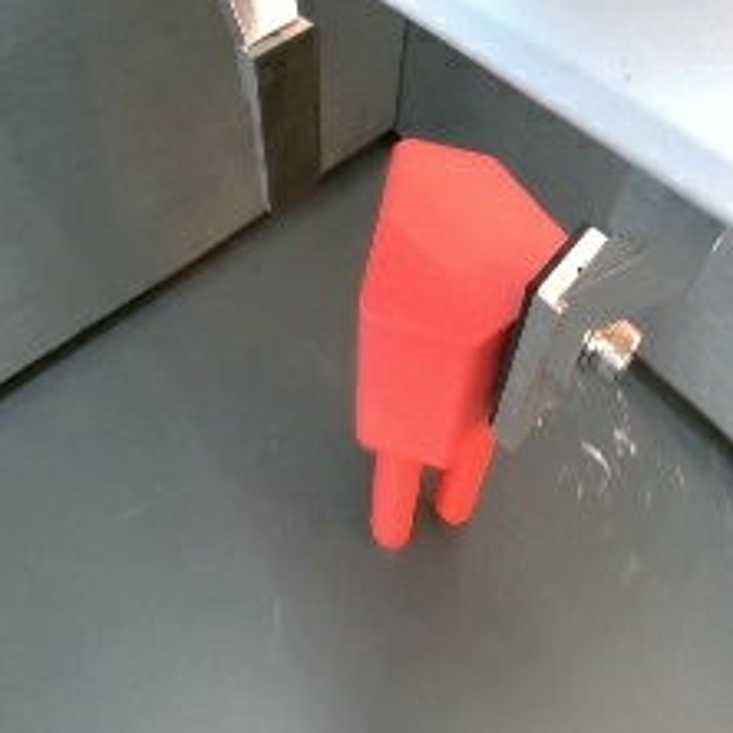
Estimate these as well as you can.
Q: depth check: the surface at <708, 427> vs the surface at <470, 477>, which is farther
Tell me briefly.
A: the surface at <708, 427>
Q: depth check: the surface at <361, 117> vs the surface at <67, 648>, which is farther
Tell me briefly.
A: the surface at <361, 117>
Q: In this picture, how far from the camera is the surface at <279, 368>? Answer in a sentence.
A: It's about 23.4 centimeters away.
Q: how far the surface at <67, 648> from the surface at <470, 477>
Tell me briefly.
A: Roughly 14.6 centimeters.
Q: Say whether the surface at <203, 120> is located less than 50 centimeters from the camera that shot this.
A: yes
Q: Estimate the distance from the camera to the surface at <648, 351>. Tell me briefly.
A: 22.9 centimeters from the camera.
